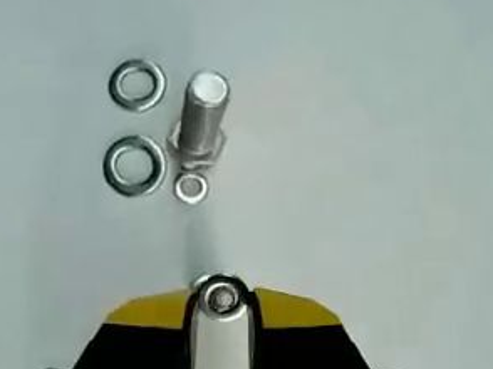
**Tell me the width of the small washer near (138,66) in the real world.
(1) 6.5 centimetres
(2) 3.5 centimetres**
2

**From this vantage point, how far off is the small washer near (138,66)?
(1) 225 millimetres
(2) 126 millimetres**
1

